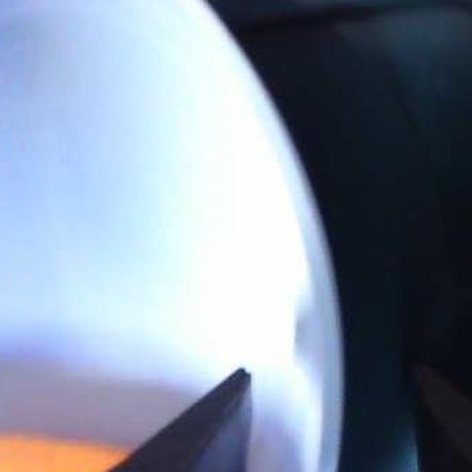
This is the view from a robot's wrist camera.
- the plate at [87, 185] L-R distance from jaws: left: 60 millimetres
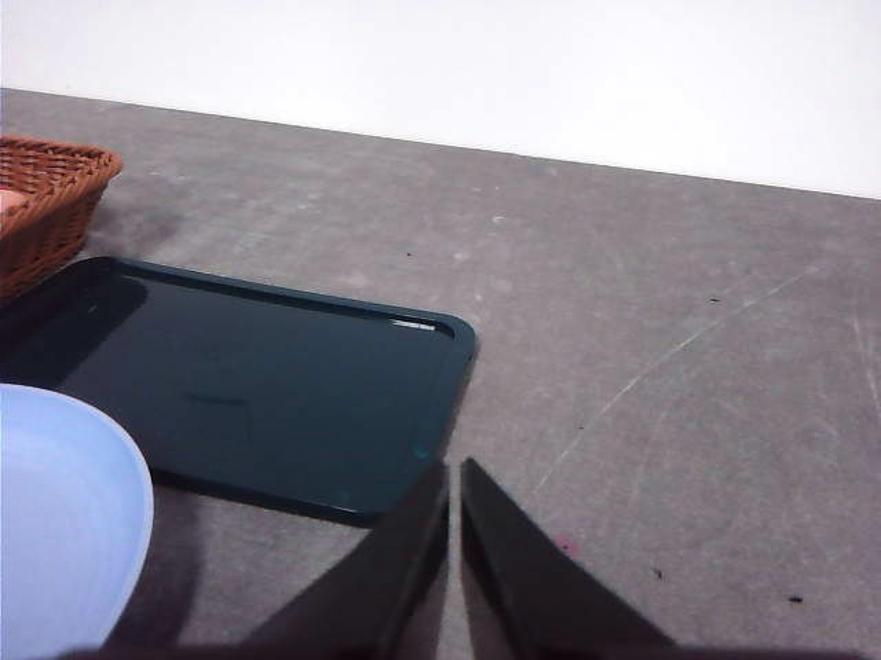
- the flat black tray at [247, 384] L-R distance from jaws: left: 106 millimetres
